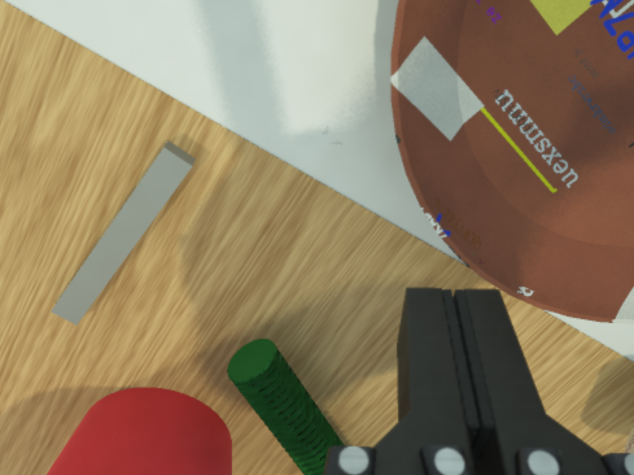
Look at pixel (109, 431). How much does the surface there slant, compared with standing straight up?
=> 8 deg.
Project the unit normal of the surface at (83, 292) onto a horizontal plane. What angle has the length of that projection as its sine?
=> 0 deg.
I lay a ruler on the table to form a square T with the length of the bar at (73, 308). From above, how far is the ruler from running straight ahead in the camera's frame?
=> 52 deg.
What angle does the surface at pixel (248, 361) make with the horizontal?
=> 90 deg.
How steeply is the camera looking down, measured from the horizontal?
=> 59 deg.
